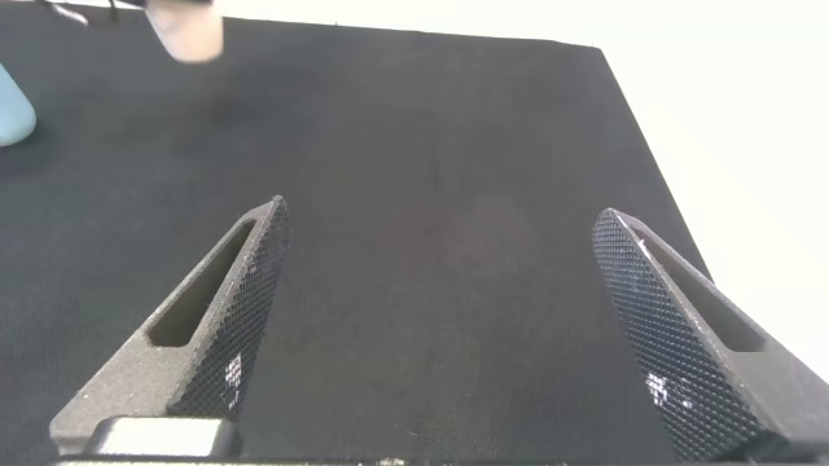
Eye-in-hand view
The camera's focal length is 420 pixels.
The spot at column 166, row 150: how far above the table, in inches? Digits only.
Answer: 0.0
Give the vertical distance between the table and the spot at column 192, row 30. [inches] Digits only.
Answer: 4.4
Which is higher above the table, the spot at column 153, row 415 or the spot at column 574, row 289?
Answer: spot at column 153, row 415
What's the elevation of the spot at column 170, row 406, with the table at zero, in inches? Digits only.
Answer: 8.5
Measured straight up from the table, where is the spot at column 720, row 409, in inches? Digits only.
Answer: 8.3
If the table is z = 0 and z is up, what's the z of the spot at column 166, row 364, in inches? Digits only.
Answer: 8.4
